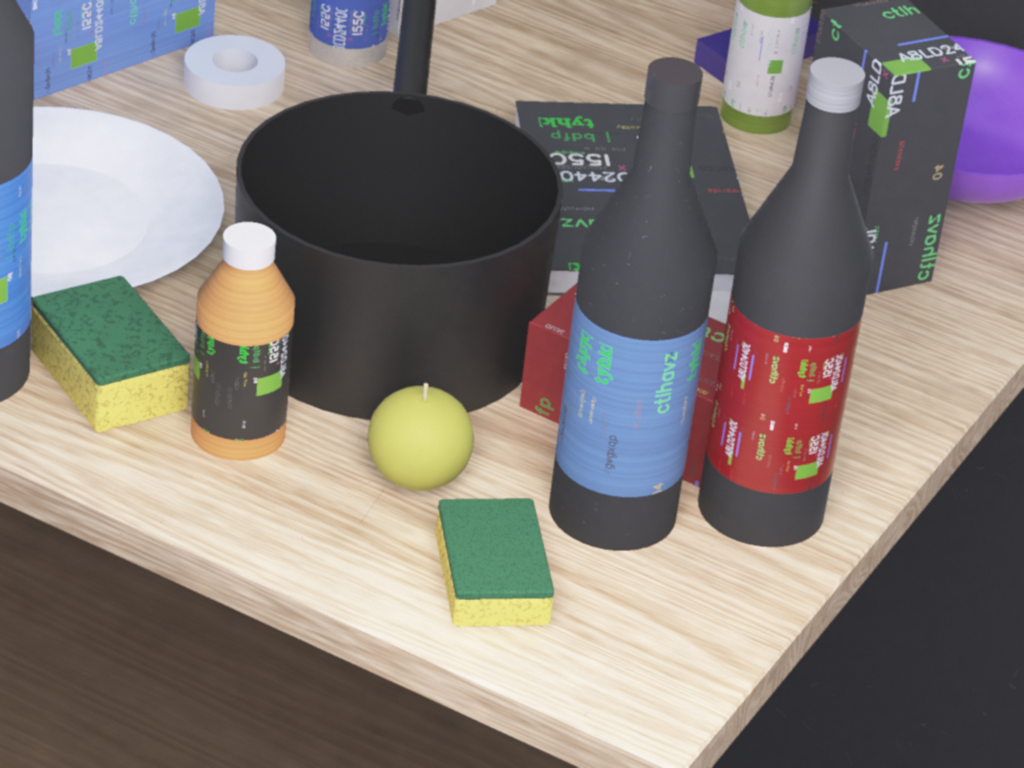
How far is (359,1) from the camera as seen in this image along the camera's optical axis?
232.5cm

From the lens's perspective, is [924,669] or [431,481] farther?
[924,669]

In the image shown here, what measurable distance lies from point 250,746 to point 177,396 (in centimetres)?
104.7

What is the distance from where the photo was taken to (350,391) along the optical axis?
2.008m

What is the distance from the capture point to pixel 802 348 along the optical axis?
6.143 feet

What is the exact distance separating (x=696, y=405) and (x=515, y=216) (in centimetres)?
21.9

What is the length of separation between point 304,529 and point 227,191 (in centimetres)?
36.0

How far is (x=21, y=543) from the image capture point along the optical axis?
3.197 meters

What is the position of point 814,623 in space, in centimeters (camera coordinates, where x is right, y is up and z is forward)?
(17.4, -13.8, 191.8)

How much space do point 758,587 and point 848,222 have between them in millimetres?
225

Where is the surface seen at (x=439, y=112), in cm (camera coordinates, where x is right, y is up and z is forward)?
(-4.6, 17.2, 211.4)

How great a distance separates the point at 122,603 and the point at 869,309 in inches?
45.97

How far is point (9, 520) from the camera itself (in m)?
3.223

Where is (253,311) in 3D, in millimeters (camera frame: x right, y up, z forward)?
(-149, 42, 1917)

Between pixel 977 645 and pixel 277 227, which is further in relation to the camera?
pixel 977 645

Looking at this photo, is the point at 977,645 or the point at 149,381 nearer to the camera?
the point at 149,381

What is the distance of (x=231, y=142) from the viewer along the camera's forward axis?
89.00 inches

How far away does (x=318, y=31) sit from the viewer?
7.707 feet

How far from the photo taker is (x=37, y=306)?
2.015 metres

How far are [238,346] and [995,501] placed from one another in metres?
0.929

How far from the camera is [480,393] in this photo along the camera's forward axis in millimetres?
2031
